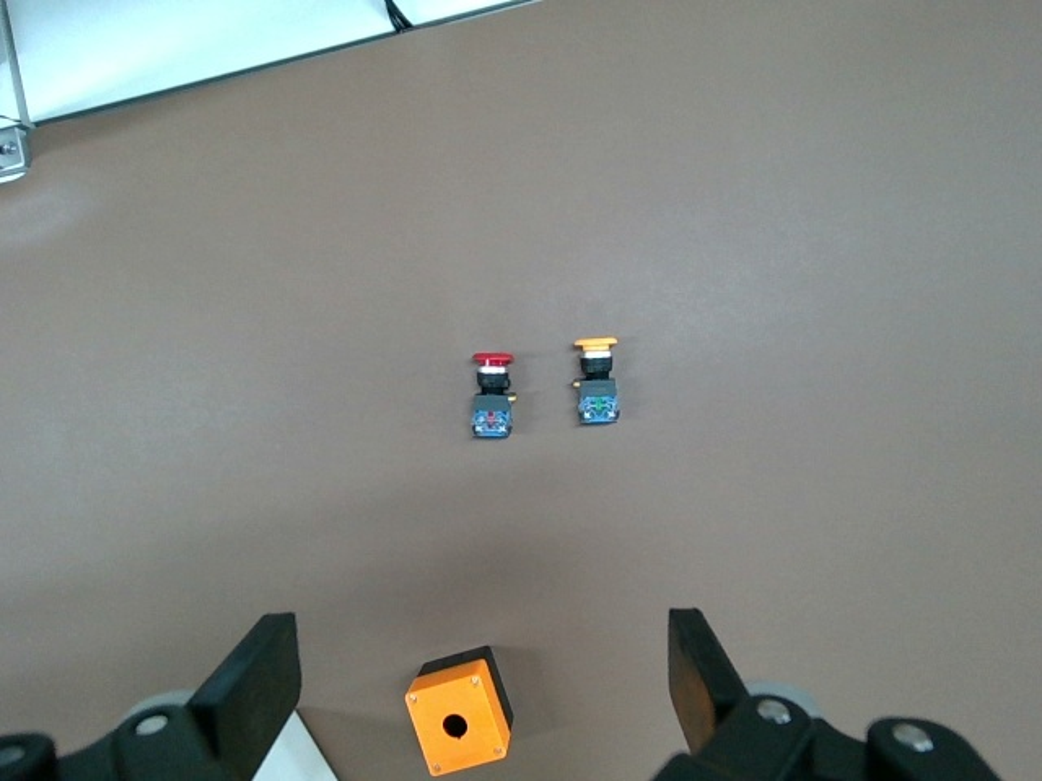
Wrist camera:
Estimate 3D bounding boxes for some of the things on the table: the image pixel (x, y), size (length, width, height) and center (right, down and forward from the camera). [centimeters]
1. yellow push button switch: [461, 713], [8.6, 8.0, 6.4], [-5.1, 28.9, 58.0] cm

